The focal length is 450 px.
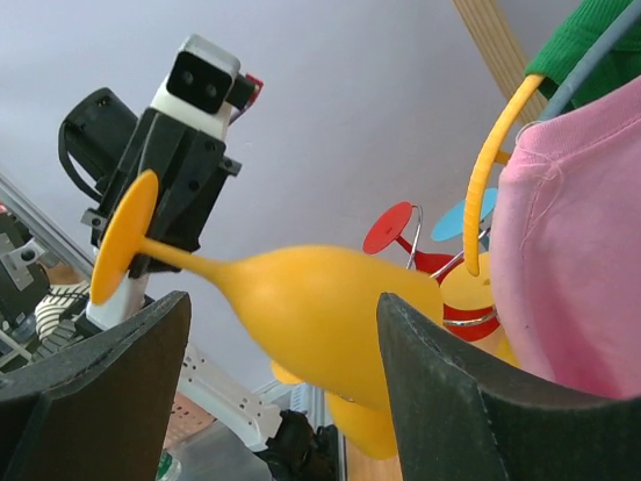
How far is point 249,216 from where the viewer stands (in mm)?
871

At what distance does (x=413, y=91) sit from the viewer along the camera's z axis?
76.4cm

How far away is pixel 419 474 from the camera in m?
0.100

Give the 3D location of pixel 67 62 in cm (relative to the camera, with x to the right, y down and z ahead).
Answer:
(-42.9, -30.3, 74.6)

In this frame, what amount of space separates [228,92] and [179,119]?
4.0 cm

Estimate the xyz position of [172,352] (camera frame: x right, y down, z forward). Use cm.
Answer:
(-4.2, 3.2, 12.7)

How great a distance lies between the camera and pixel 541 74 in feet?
0.705

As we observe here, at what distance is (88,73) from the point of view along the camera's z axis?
75.4cm

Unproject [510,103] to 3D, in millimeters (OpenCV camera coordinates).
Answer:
(94, -67, 226)

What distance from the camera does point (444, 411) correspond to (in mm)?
83

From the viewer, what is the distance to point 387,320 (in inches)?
5.36

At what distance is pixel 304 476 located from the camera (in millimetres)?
706

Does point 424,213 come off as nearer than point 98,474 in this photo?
No

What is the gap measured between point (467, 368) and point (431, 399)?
0.011m

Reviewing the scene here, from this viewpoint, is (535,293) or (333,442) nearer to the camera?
(535,293)

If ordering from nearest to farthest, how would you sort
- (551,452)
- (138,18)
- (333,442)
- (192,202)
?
1. (551,452)
2. (192,202)
3. (138,18)
4. (333,442)

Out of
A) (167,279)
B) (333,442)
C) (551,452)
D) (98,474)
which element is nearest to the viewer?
(551,452)

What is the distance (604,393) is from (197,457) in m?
0.969

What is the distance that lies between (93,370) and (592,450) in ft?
0.256

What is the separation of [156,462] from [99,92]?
34.6 cm

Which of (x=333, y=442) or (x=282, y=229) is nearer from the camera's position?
(x=333, y=442)

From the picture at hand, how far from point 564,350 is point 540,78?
0.469 feet

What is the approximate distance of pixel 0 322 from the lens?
148.98 inches
